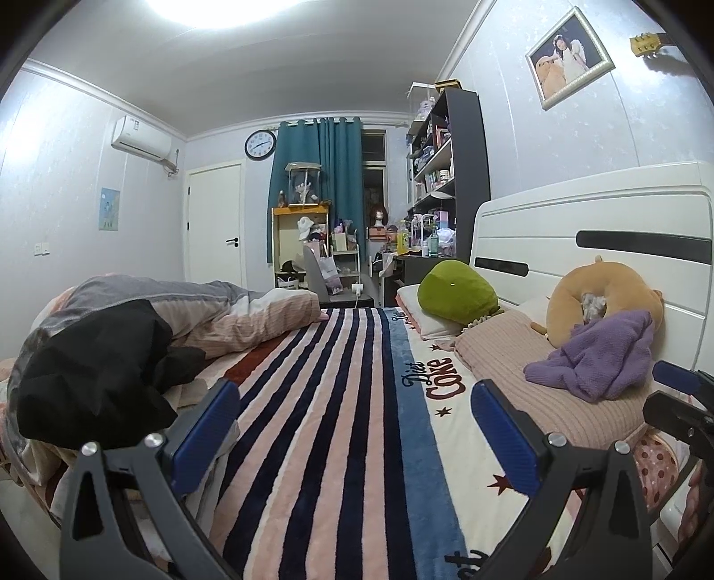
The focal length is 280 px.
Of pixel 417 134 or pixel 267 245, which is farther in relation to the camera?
pixel 267 245

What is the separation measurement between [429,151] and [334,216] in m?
1.40

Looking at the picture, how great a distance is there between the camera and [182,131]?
8.810 ft

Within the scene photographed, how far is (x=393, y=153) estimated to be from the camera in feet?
10.19

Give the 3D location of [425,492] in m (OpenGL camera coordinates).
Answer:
(0.108, -0.299, -0.342)

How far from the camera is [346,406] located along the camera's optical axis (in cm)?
61.4

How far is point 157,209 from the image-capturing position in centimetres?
258.9

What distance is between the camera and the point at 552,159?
2.976ft

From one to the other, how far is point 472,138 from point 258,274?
2825mm

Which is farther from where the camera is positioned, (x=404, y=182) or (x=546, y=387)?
(x=404, y=182)

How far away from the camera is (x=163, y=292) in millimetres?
618

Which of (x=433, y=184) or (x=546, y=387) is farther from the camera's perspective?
(x=433, y=184)

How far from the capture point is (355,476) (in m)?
0.38

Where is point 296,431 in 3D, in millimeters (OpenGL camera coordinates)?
(-121, -266, -508)

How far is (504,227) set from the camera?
4.077 feet

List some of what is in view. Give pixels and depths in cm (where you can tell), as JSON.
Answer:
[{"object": "white headboard", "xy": [594, 223]}, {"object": "teal curtain", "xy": [327, 188], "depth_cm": 305.7}, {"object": "purple knitted sweater", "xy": [598, 357]}, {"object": "green plush", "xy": [460, 290], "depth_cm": 99.3}, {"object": "tan neck pillow", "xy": [603, 299]}, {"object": "pink ribbed pillow", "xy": [549, 393], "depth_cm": 43.0}]

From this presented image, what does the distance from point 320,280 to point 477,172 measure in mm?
1426

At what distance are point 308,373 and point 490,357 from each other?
0.53m
